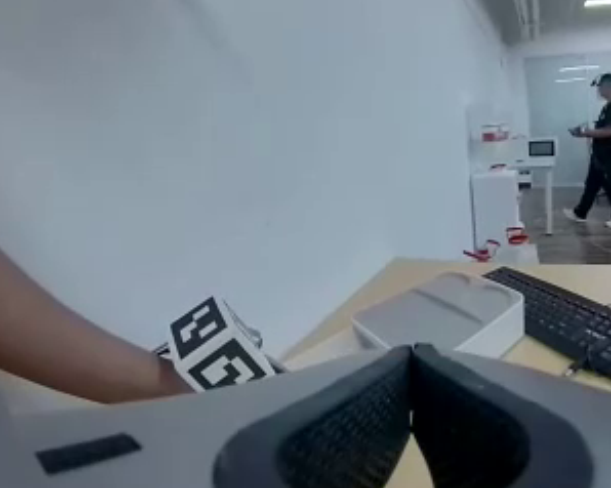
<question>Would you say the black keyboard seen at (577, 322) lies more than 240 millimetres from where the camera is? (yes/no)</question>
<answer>yes</answer>
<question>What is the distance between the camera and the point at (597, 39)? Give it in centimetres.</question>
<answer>254.6</answer>
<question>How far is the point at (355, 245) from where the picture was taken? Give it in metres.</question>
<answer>0.803</answer>
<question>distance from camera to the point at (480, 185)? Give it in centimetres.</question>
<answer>164.1</answer>
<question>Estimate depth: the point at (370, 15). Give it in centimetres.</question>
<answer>75.5</answer>
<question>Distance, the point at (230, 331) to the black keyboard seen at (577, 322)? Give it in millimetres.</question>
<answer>538</answer>
